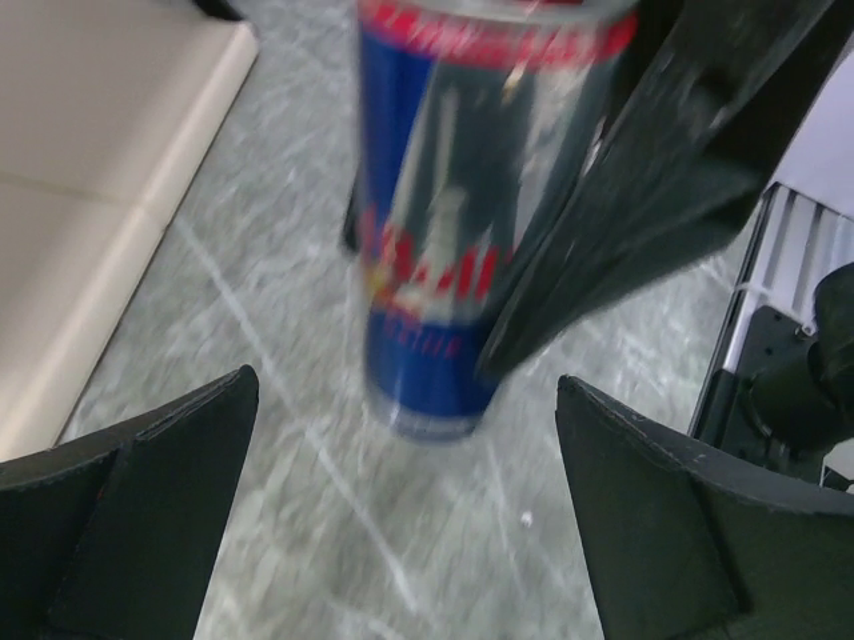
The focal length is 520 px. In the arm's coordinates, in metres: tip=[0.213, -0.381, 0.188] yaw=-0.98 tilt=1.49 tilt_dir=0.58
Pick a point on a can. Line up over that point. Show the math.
Can: pixel (485, 92)
Where the gripper would land: (404, 385)
Offset right in the image: about -0.001 m
Offset up in the image: about 0.007 m
Image right, in the arm's axes = (cos(yaw), sin(yaw)) = (cos(-0.98), sin(-0.98)) = (0.557, -0.830)
Image up, in the arm's axes = (-sin(yaw), cos(yaw)) = (0.830, 0.557)
Move = offset right * image right + offset up * image up = -0.001 * (0.557, -0.830) + 0.007 * (0.830, 0.557) = (0.005, 0.005) m
New position = tip + move = (0.213, -0.381) + (0.005, 0.005) = (0.218, -0.376) m
Distance to move = sqrt(0.005^2 + 0.005^2) = 0.007 m
Lined up already (within 0.02 m)? 0.007 < 0.02, so yes
